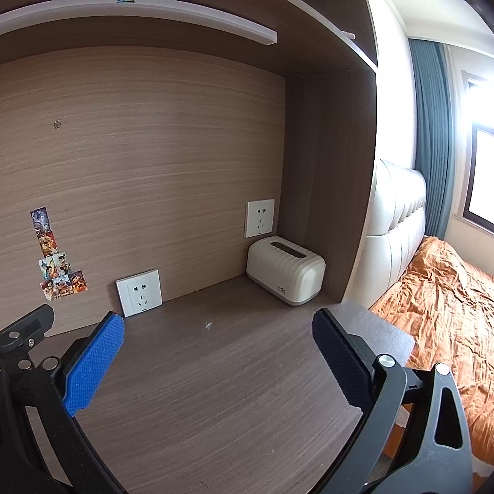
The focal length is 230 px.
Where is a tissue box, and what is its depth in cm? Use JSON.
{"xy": [285, 269], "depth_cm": 46.3}
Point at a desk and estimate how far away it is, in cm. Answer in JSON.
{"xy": [218, 398], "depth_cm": 28.1}
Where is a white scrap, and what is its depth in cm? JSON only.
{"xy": [208, 325], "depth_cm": 42.2}
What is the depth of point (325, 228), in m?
0.469
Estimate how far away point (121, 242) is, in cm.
38.6
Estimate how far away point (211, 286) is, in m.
0.542
